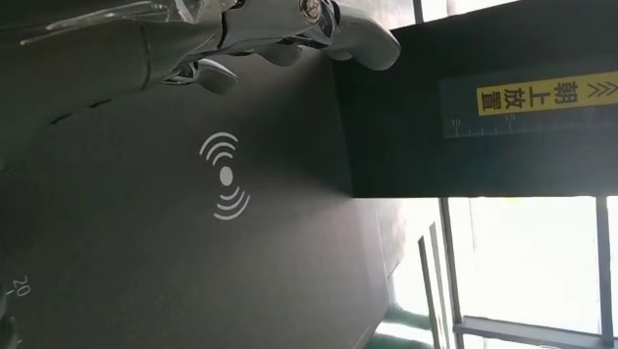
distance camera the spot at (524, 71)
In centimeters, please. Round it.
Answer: 32 centimeters
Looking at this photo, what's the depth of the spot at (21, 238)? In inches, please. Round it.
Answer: 6 inches
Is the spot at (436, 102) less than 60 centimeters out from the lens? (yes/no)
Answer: Yes
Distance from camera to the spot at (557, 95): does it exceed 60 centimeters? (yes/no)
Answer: No
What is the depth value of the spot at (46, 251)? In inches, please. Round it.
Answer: 6 inches
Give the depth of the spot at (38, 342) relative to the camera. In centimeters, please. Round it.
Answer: 16 centimeters
